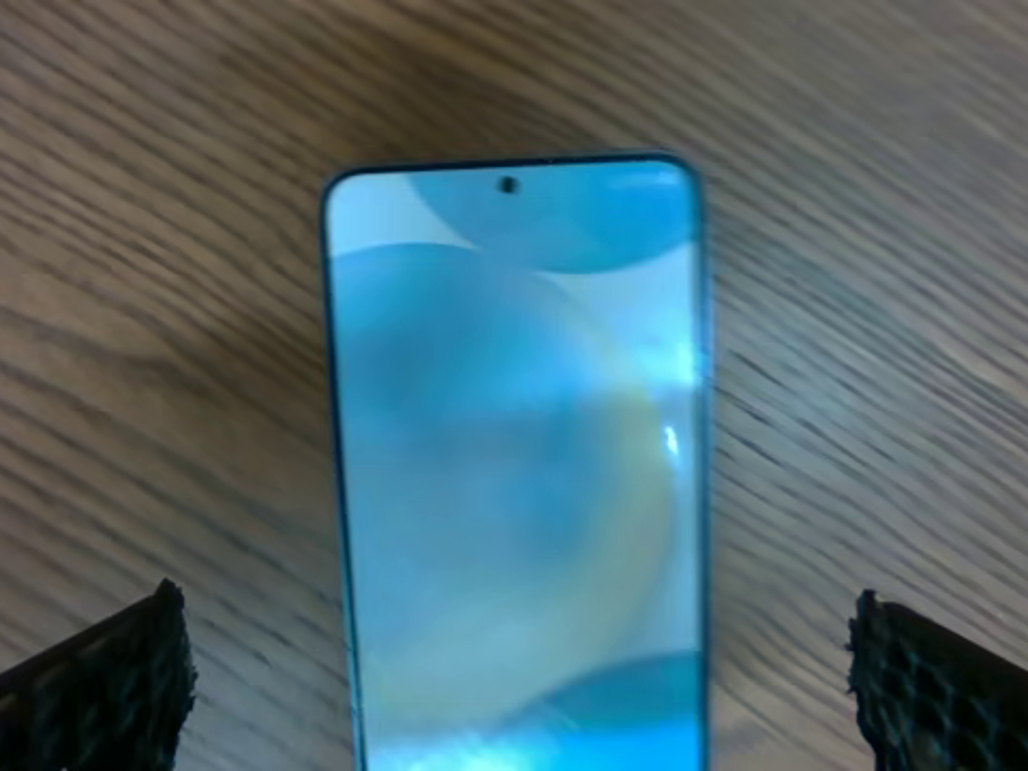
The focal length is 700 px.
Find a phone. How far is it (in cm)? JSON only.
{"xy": [519, 367], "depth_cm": 13.5}
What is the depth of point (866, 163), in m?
0.143
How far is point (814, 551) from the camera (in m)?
0.152
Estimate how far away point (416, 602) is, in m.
0.142
